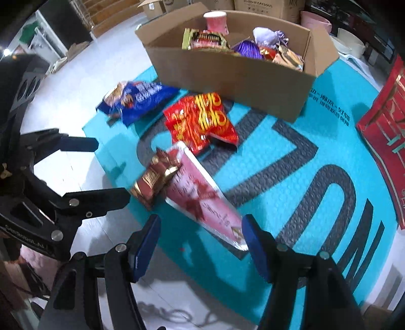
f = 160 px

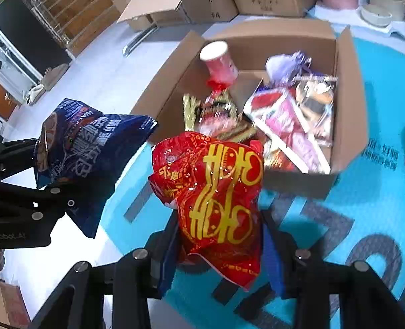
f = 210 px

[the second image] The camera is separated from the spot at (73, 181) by 15.0 centimetres.
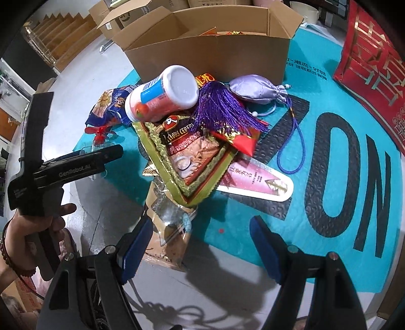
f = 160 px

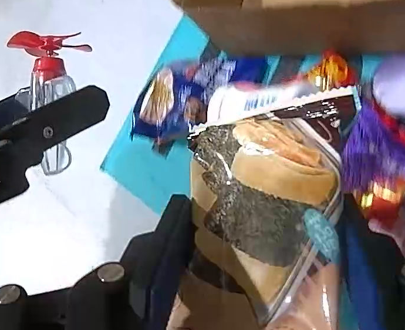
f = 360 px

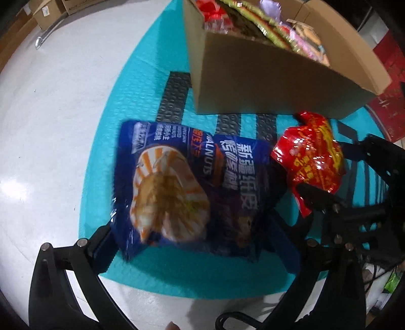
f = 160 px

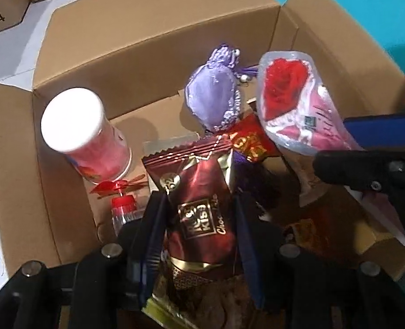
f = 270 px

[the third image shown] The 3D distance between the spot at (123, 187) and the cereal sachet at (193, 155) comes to 11.4 centimetres.
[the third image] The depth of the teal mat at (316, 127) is 15.6 centimetres.
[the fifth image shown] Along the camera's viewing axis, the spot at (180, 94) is 15.6 centimetres out.
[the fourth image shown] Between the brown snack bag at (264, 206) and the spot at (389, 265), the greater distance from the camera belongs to the brown snack bag at (264, 206).
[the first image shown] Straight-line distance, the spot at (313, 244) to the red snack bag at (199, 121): 19.3 centimetres.
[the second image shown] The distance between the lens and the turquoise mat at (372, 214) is 18.3 centimetres.
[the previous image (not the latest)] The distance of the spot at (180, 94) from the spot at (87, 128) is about 12.0 centimetres.
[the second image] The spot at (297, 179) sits 18.6 centimetres from the camera.
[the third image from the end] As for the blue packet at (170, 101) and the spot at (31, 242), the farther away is the spot at (31, 242).
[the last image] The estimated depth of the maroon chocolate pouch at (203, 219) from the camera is 12.9 centimetres.
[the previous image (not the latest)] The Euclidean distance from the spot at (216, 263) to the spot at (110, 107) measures 20.3 centimetres.
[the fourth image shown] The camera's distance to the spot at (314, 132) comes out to 11.1 centimetres.
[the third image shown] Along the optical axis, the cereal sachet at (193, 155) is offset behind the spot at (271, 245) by 6.5 centimetres.
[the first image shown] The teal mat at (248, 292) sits 13.0 centimetres from the camera.
